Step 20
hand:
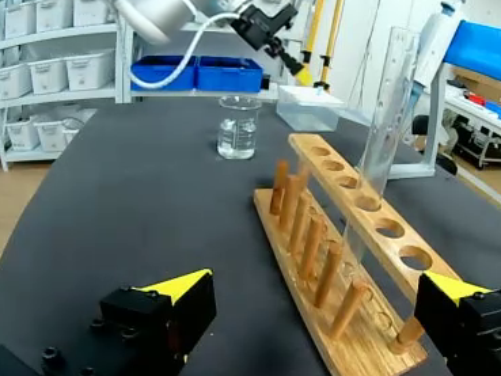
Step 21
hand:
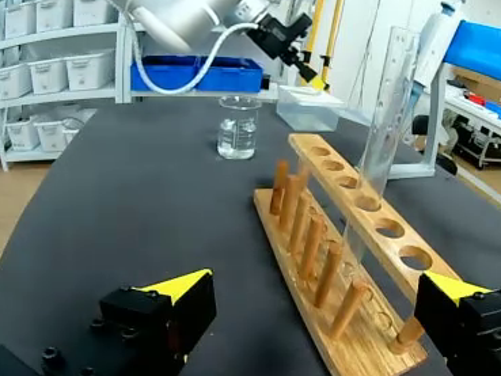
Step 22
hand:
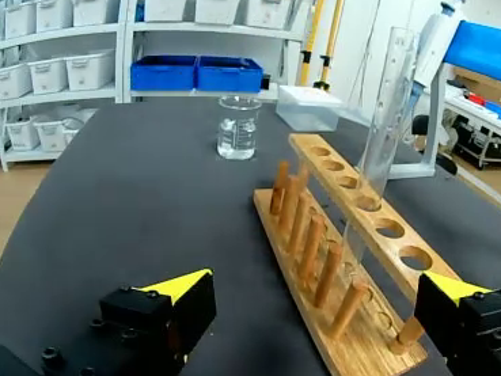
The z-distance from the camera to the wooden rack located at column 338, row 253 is 17.0 centimetres.
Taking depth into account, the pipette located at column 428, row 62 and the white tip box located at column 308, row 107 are 28.7 centimetres apart.
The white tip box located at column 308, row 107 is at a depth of 54.5 centimetres.
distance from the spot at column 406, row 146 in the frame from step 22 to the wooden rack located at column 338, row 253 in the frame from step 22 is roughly 49.9 centimetres
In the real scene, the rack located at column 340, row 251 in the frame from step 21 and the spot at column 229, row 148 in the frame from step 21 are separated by 28.6 centimetres, point to point.
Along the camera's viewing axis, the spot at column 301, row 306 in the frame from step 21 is 20.3 centimetres out.
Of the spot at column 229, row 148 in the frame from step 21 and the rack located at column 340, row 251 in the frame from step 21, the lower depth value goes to the rack located at column 340, row 251 in the frame from step 21.
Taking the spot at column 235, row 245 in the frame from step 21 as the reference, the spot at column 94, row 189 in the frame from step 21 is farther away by 6.0 centimetres.
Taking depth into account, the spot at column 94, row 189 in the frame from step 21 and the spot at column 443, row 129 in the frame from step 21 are 292.4 centimetres apart.
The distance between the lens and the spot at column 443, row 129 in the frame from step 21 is 231.1 centimetres.
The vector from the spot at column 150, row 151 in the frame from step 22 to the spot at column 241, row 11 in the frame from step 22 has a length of 153.2 centimetres.
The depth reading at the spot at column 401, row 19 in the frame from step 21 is 217.5 centimetres.
